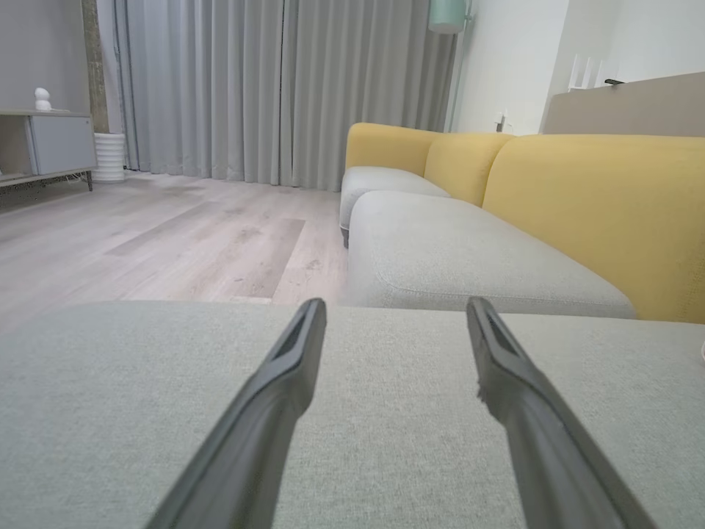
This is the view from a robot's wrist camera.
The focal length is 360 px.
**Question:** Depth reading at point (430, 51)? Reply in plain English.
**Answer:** Approximately 325.2 cm.

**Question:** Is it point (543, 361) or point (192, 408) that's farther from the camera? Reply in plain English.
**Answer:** That's point (543, 361).

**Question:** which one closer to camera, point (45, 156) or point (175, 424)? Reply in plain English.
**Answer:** Point (175, 424), it seems.

